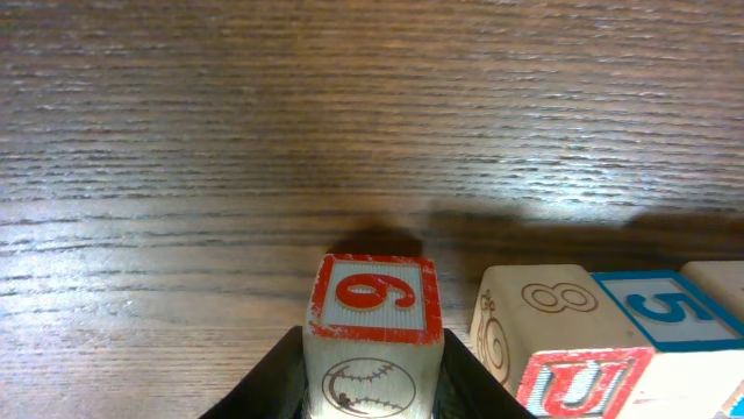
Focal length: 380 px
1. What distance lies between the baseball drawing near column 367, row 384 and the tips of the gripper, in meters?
Around 0.014 m.
